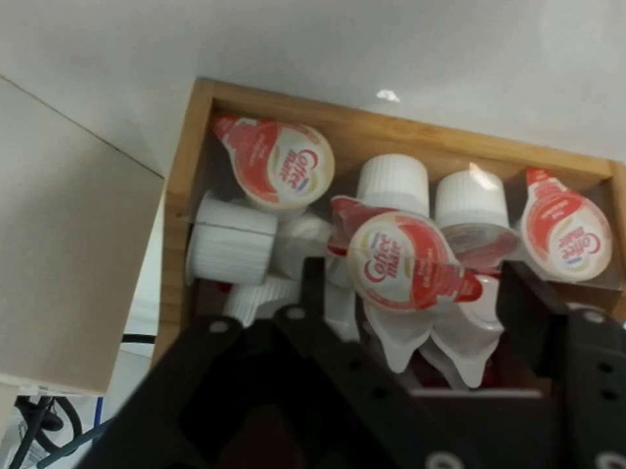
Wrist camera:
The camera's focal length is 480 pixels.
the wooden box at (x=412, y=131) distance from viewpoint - 0.174 m
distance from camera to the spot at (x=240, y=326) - 0.117 m
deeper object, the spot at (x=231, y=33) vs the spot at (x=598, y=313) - the spot at (x=231, y=33)
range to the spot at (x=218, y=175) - 0.176 m
